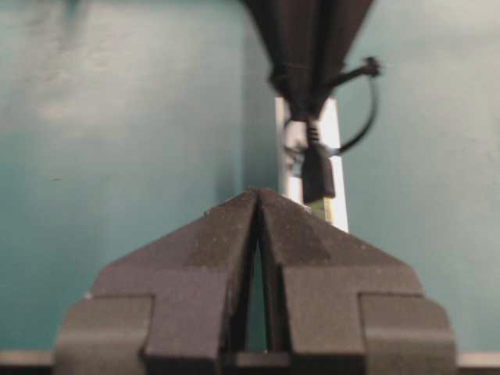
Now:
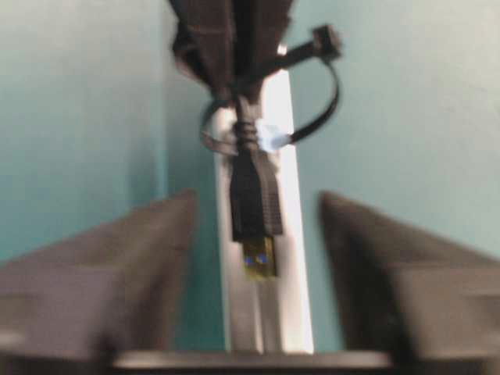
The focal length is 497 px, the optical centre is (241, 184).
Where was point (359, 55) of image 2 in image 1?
[382, 115]
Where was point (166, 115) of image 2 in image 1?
[243, 148]
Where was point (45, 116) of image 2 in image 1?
[156, 145]
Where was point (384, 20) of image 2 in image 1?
[400, 93]
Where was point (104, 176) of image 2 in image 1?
[197, 187]
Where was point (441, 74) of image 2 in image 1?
[443, 130]
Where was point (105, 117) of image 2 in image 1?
[199, 147]
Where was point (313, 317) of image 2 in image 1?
hidden
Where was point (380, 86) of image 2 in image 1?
[398, 135]
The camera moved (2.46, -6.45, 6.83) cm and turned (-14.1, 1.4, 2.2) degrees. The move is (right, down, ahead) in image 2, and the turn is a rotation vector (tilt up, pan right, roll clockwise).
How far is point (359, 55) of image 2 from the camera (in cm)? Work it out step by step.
Same point in image 1: (382, 115)
Lens distortion: small
Corrected for the turn = (382, 115) rotated by (14.1, -1.4, -2.2) degrees = (373, -22)
Shift in y = -22 - 55 = -77 px
Pixels from centre = -22 - 184 = -206 px
Depth = (focal length × move down - pixels from centre × move ahead) / shift = (497 × (-6.45) - (-206) × 6.83) / (-77) = (-3205.65 - (-1406.98)) / (-77) = -1798.67 / (-77) = 23.4 cm
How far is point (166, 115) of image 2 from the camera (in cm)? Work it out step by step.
Same point in image 1: (243, 148)
Lens distortion: small
Corrected for the turn = (243, 148) rotated by (14.1, -1.4, -2.2) degrees = (227, 20)
Shift in y = 20 - 115 = -95 px
Pixels from centre = 20 - 184 = -164 px
Depth = (focal length × move down - pixels from centre × move ahead) / shift = (497 × (-6.45) - (-164) × 6.83) / (-95) = (-3205.65 - (-1120.12)) / (-95) = -2085.53 / (-95) = 22.0 cm
